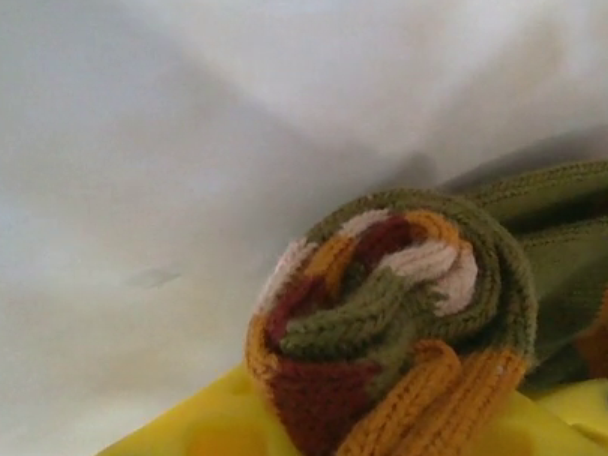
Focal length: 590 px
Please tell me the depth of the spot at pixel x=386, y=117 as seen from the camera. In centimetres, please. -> ~9 cm.
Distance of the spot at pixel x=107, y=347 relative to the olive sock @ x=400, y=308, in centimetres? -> ~5 cm.
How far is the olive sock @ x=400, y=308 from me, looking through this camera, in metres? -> ~0.08 m.
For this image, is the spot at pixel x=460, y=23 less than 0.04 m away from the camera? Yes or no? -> No.
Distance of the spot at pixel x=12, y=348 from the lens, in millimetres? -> ~85 mm.
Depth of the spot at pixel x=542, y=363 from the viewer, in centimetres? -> ~12 cm.
